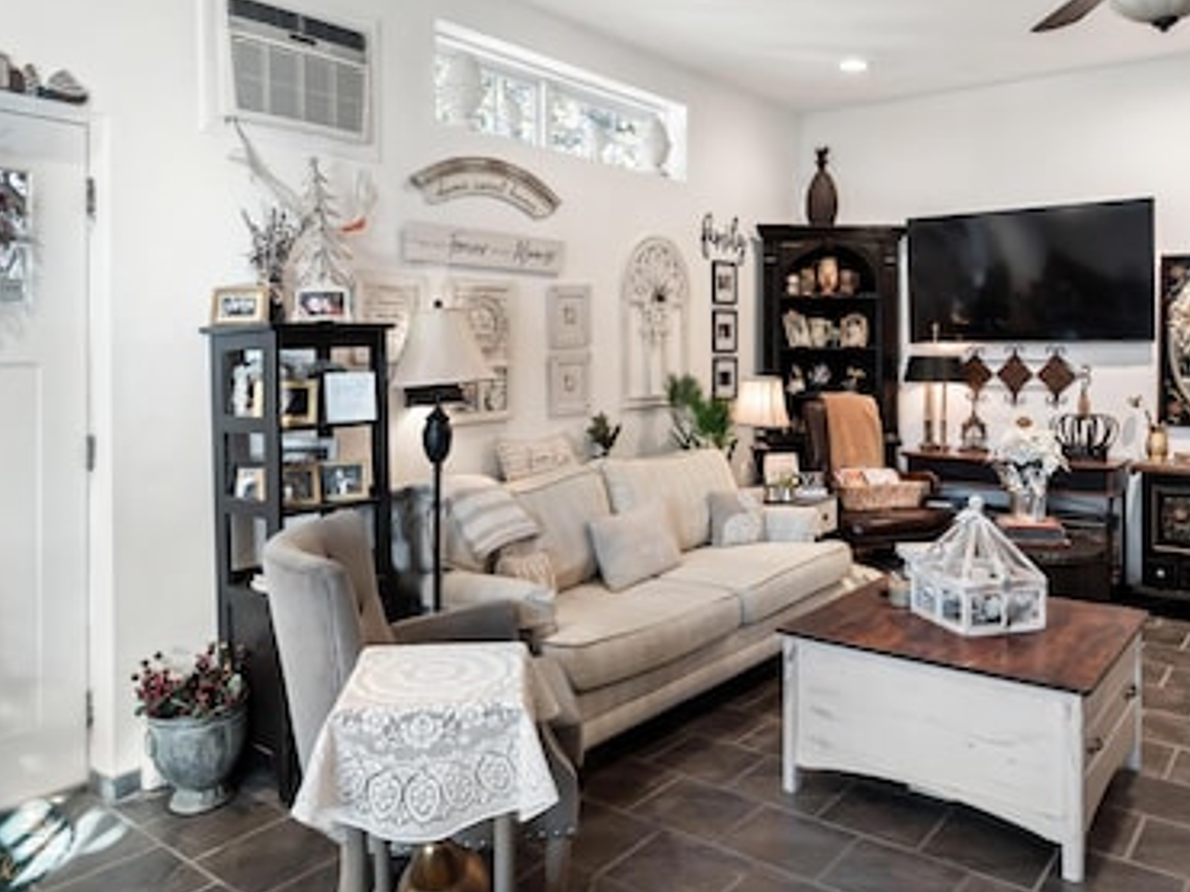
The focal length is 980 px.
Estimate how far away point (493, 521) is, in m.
3.646
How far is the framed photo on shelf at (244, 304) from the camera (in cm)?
319.9
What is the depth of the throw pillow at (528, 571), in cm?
360.7
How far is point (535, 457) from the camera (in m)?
4.504
